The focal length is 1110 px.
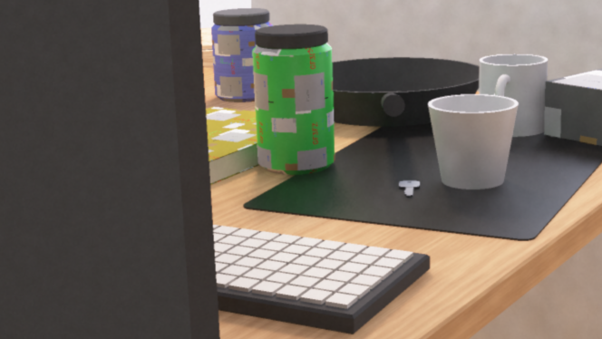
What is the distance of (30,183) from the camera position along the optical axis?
53.4cm

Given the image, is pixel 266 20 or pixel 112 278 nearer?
pixel 112 278

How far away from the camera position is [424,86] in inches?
57.22

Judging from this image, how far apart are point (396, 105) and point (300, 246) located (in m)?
0.290

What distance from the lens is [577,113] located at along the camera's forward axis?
117.6 cm

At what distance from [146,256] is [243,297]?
26.2 centimetres

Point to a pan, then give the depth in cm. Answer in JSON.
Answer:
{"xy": [396, 80], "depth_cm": 146.9}

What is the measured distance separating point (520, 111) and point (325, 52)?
25.9 centimetres

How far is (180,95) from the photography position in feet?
1.545

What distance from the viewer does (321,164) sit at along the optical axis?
1.099 metres

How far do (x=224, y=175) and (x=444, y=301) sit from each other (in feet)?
1.258

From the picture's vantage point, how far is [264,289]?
758 millimetres

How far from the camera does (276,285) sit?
0.764 meters

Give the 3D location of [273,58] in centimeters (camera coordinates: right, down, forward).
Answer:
(-2.7, -10.7, 106.6)

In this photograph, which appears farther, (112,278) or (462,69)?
(462,69)

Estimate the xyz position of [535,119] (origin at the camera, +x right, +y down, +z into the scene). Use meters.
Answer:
(0.258, -0.055, 1.216)

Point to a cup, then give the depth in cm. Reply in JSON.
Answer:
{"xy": [472, 139], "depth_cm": 100.4}

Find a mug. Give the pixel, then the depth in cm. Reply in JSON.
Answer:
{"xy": [518, 87], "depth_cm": 120.1}

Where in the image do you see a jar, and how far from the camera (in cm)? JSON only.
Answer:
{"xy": [236, 52], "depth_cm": 143.9}

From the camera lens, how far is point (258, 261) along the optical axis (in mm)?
813
